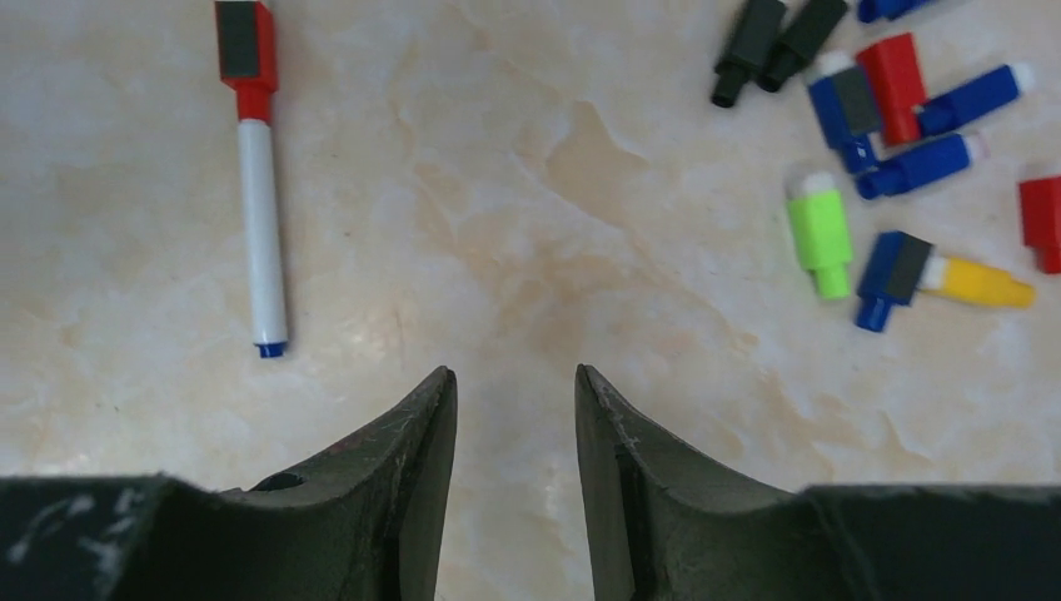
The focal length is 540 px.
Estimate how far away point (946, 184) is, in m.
0.187
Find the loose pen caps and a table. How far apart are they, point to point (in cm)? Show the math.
Loose pen caps: at (895, 75), depth ≈ 17.1 cm
Table: at (526, 188), depth ≈ 17.6 cm
Offset across the image ≈ 12.4 cm
Depth offset = 17.6 - 17.1 = 0.5 cm
Total distance = sqrt(offset across the image^2 + depth offset^2) = sqrt(12.4^2 + 0.5^2) = 12.4 cm
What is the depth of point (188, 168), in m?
0.168
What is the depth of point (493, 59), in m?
0.173
